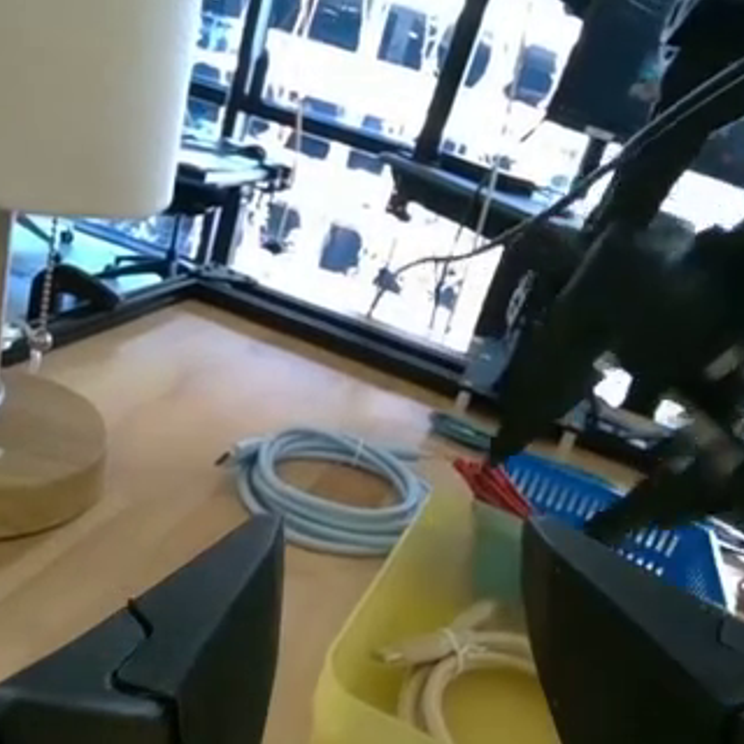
Prompt: To move the white lamp seen at (1, 96) toward the middle of the image, do I slide it left or right?
Response: right

Prompt: Which direction, right or left, would a camera pan that heads toward the white lamp seen at (1, 96)?
Response: left

